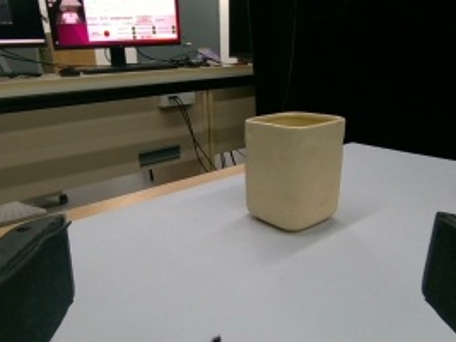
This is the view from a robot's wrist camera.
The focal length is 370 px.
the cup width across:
9.6cm
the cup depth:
34.2cm
